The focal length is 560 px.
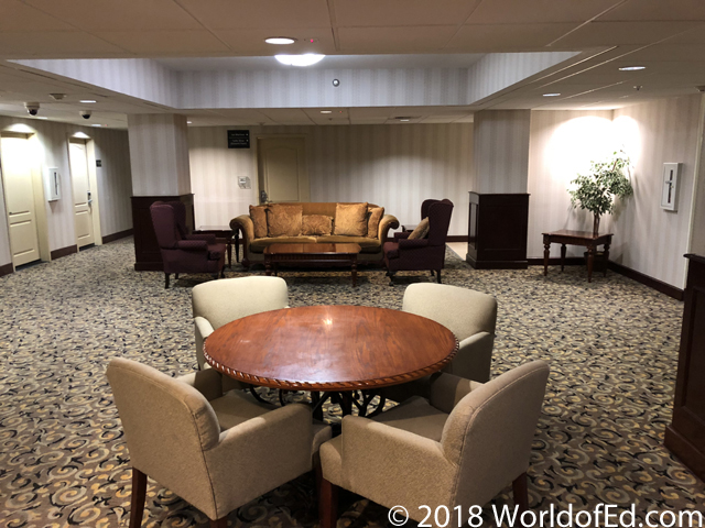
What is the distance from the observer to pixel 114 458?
3238 mm

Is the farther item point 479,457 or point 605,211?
point 605,211

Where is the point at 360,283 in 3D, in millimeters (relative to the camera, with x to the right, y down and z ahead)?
(117, 272, 7918)

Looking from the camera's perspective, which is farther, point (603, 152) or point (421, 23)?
point (603, 152)

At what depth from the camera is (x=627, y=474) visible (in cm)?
305

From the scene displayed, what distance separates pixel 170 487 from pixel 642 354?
4181mm

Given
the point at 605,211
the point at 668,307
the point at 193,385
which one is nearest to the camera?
the point at 193,385

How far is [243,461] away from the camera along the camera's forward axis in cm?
224

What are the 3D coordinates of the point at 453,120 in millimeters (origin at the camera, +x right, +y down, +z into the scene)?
(1983, -2828, 11031)

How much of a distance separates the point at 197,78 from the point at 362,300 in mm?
4146

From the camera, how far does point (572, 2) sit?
289cm

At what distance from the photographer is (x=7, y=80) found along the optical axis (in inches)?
203

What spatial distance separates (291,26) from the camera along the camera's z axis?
3.38 m

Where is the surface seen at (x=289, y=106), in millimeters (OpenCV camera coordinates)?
(-922, -2301, 8164)

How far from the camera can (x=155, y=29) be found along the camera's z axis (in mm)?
3385

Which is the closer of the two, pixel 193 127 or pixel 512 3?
pixel 512 3

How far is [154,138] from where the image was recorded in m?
8.66

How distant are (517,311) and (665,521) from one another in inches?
149

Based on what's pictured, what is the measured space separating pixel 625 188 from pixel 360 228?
3.97 metres

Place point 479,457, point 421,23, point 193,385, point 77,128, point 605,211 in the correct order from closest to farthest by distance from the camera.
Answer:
point 479,457
point 193,385
point 421,23
point 605,211
point 77,128

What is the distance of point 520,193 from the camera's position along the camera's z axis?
347 inches

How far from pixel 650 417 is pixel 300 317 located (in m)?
2.42

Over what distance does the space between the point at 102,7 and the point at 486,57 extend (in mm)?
5143
